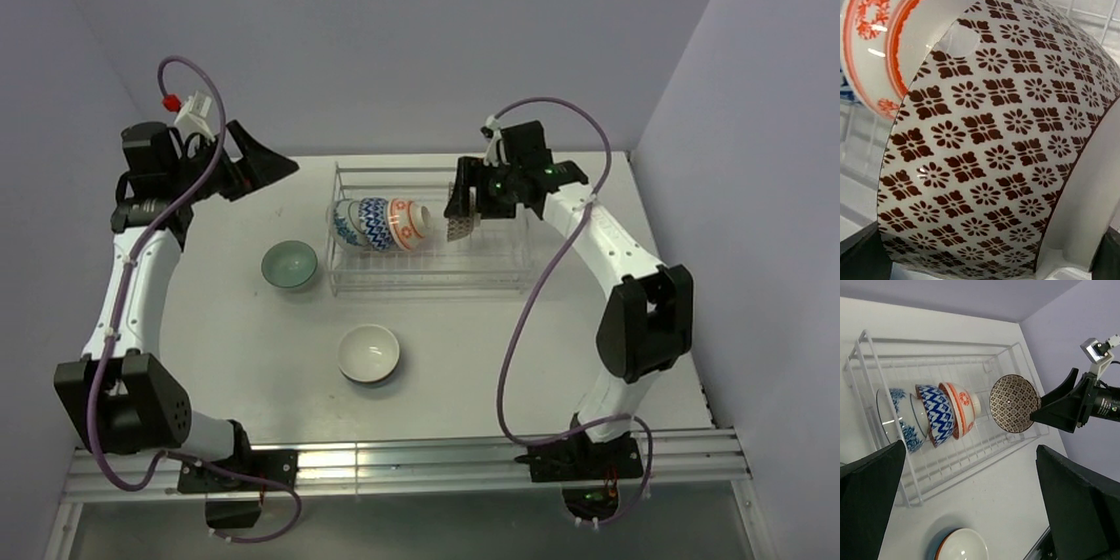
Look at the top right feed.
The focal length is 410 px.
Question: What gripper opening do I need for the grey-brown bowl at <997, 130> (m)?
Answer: Probably around 0.066 metres.

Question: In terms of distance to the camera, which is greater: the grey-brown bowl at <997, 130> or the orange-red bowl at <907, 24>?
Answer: The orange-red bowl is more distant.

